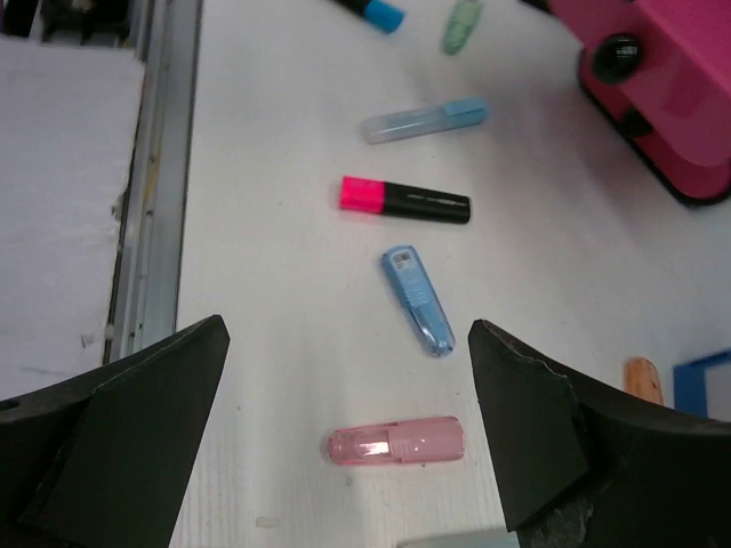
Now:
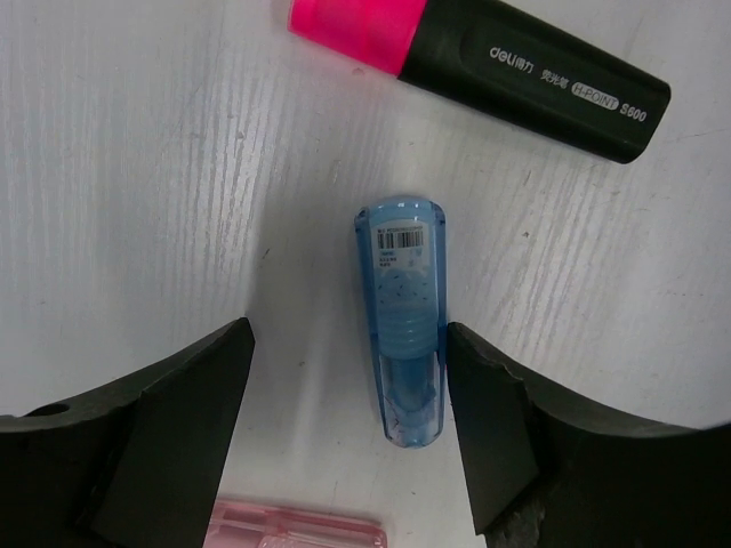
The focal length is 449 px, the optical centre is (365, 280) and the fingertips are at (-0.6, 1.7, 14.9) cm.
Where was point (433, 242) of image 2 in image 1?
[414, 256]
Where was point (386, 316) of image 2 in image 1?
[408, 289]
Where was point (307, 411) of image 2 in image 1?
[385, 359]
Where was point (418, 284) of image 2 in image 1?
[415, 272]
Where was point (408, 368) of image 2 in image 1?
[425, 308]
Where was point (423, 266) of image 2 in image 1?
[414, 265]
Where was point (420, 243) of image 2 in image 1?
[410, 257]
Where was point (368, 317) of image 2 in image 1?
[398, 296]
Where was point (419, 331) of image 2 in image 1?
[424, 292]
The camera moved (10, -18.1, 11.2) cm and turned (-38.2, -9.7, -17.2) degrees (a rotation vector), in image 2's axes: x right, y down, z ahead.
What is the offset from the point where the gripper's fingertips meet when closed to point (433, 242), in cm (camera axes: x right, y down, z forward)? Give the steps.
In image 1: (414, 256)
Lens distortion: small
Corrected for the turn = (414, 256) rotated by (38.2, 9.7, 17.2) degrees = (588, -78)
Shift in y = -78 - 242 = -320 px
Pixels from centre = -78 - 280 = -358 px
Depth = (focal length · move down - pixels from centre · move ahead) / shift = (449 · (-18.1) - (-358) · 11.2) / (-320) = (-8126.9 - (-4009.6)) / (-320) = -4117.3 / (-320) = 12.9 cm
Right of the camera = (x - centre x) · depth / focal length = (433 - 365) · 12.9 / 449 = 2.0 cm
Down from the camera = (y - centre y) · depth / focal length = (242 - 280) · 12.9 / 449 = -1.1 cm
Offset = (right, down, depth) - fingertips = (2.0, -1.1, 12.9) - (-0.6, 1.7, 14.9) = (2.6, -2.8, -2.0) cm
Would the fingertips close on that exact spot? no
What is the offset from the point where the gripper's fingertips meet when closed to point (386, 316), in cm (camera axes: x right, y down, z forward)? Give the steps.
In image 1: (408, 289)
Lens distortion: small
Corrected for the turn = (408, 289) rotated by (38.2, 9.7, 17.2) degrees = (558, -28)
Shift in y = -28 - 316 = -344 px
Pixels from centre = -28 - 280 = -308 px
Depth = (focal length · move down - pixels from centre · move ahead) / shift = (449 · (-18.1) - (-308) · 11.2) / (-344) = (-8126.9 - (-3449.6)) / (-344) = -4677.3 / (-344) = 13.6 cm
Right of the camera = (x - centre x) · depth / focal length = (386 - 365) · 13.6 / 449 = 0.6 cm
Down from the camera = (y - centre y) · depth / focal length = (316 - 280) · 13.6 / 449 = 1.1 cm
Offset = (right, down, depth) - fingertips = (0.6, 1.1, 13.6) - (-0.6, 1.7, 14.9) = (1.2, -0.6, -1.3) cm
Would the fingertips close on that exact spot? maybe
